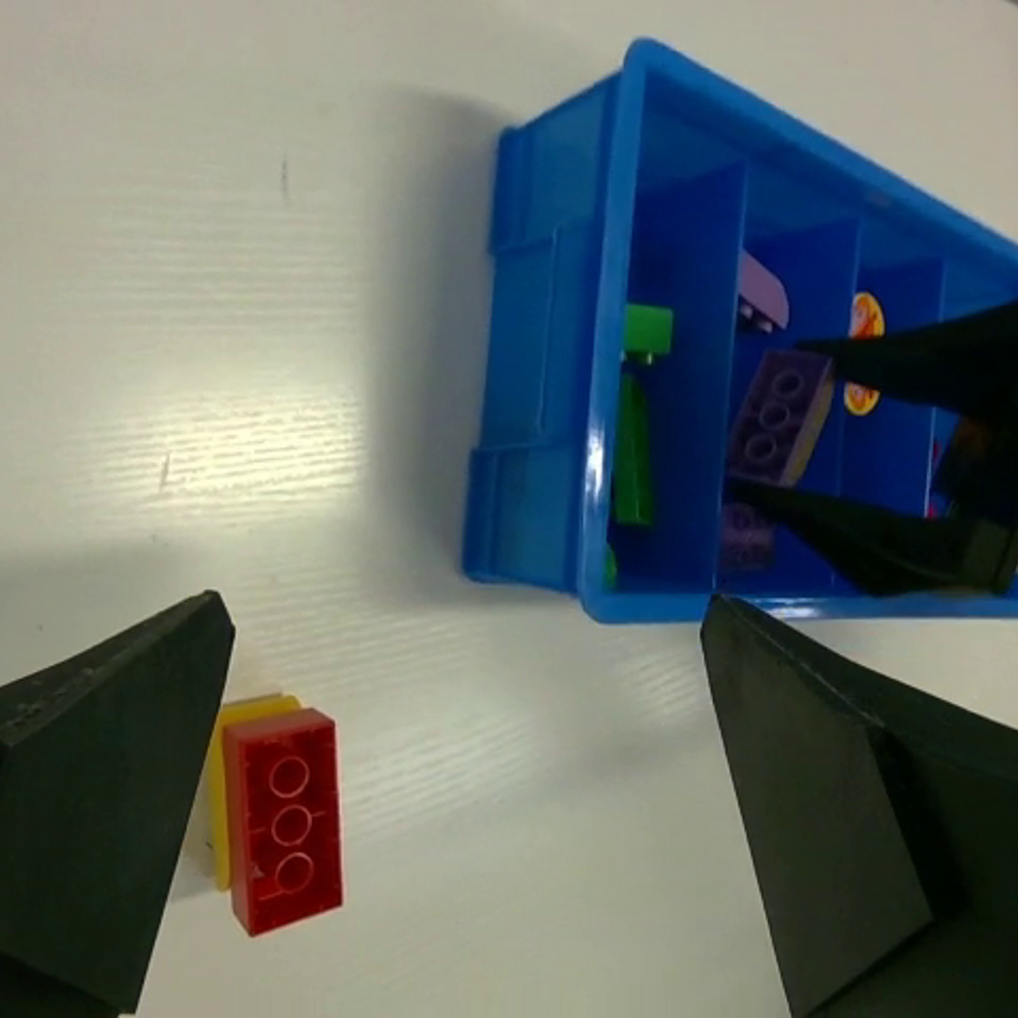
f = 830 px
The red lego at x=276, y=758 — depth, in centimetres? 26.2 centimetres
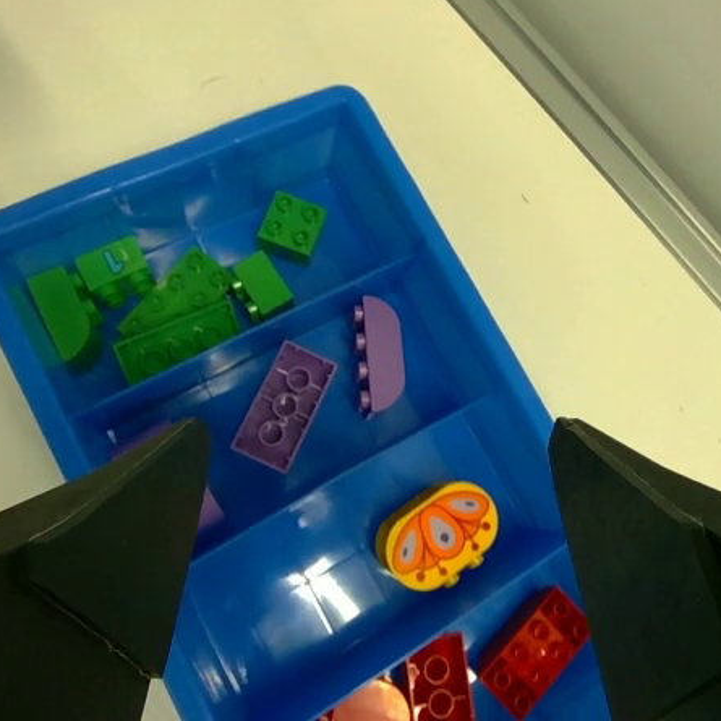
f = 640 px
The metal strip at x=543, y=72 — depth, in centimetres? 45.7 centimetres
